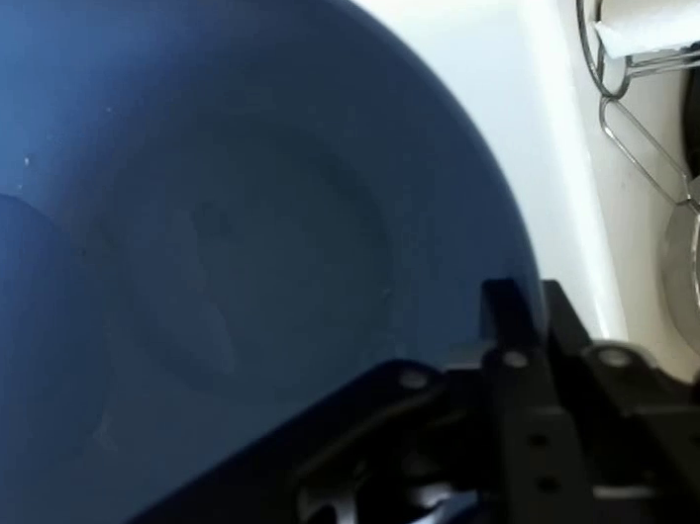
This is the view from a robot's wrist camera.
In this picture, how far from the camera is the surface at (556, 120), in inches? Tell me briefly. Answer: The surface at (556, 120) sits 20.1 inches from the camera.
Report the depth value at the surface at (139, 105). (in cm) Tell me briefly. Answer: The estimated depth of the surface at (139, 105) from the camera is 19.7 centimetres.
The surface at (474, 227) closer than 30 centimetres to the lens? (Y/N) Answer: Y
